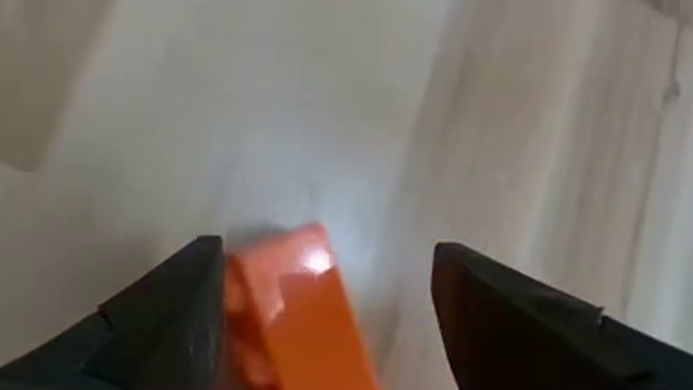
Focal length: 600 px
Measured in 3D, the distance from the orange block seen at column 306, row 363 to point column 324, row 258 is 21 millimetres.
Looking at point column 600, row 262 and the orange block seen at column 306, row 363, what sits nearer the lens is the orange block seen at column 306, row 363.
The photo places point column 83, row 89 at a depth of 142 millimetres.
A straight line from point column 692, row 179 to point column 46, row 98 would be 190 millimetres long.
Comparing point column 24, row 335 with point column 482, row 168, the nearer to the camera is point column 24, row 335.
